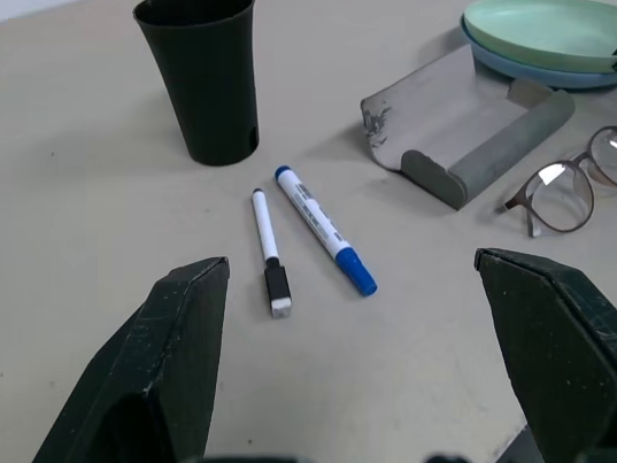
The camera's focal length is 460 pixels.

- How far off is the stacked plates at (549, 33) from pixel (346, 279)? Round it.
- about 41 cm
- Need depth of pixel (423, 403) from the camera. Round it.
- about 23 cm
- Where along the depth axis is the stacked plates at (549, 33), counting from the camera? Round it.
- about 50 cm
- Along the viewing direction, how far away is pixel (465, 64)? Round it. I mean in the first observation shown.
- about 41 cm
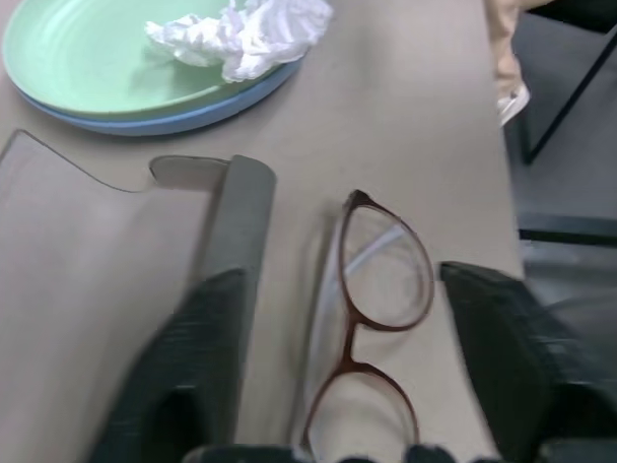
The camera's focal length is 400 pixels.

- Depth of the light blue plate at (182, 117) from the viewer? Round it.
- about 20 cm
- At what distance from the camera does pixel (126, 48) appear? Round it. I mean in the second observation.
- about 25 cm
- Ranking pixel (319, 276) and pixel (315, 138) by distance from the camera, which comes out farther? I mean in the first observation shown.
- pixel (315, 138)
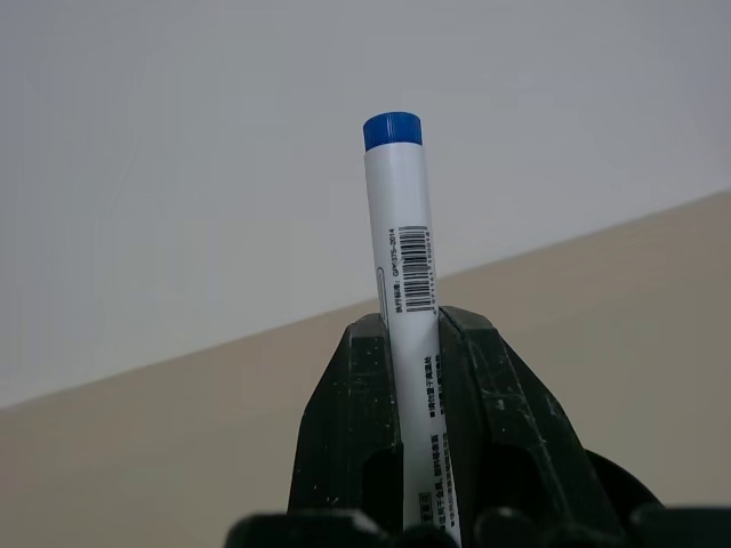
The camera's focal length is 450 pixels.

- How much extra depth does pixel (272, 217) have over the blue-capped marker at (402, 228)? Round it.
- about 49 cm
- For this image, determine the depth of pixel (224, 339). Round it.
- about 62 cm
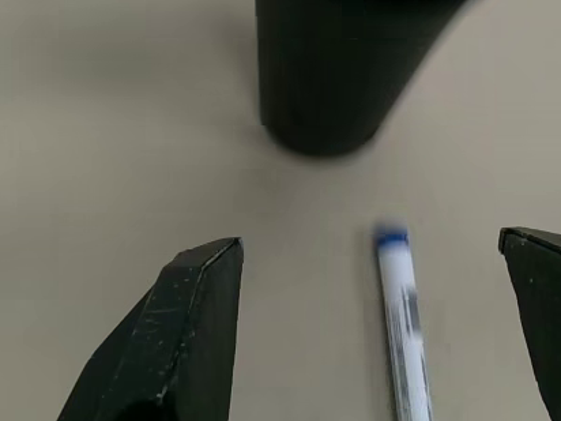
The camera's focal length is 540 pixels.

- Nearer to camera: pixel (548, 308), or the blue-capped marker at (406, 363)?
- pixel (548, 308)
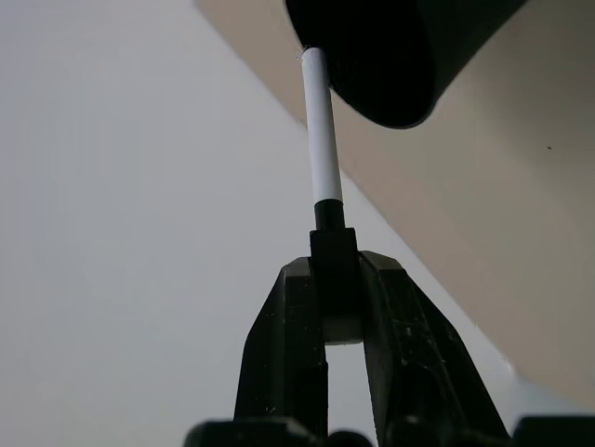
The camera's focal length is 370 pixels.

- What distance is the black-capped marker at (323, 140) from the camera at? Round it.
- about 11 cm
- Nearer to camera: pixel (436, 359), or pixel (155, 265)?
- pixel (436, 359)
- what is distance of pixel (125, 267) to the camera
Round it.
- about 58 cm
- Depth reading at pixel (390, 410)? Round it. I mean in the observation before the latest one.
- about 22 cm
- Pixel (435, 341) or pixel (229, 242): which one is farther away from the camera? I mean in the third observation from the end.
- pixel (229, 242)
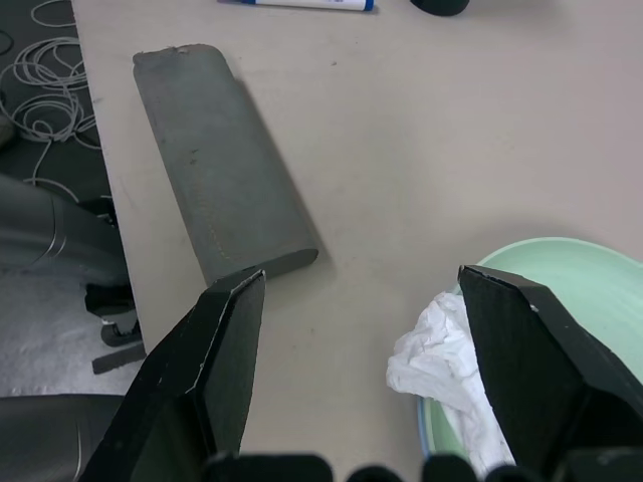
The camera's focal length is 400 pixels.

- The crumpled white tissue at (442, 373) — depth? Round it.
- about 16 cm
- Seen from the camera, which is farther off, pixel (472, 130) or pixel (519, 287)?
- pixel (472, 130)
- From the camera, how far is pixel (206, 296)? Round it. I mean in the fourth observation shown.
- about 8 cm
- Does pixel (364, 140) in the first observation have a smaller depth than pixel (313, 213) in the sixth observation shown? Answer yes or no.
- no
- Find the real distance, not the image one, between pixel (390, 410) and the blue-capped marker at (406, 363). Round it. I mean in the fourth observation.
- about 2 cm
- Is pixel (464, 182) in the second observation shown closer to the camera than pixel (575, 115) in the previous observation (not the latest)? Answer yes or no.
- yes
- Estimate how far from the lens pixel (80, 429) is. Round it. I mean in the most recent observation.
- about 36 cm
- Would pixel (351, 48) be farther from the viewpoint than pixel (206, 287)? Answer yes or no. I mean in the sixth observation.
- yes
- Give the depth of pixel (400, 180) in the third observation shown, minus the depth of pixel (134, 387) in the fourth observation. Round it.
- 3 cm
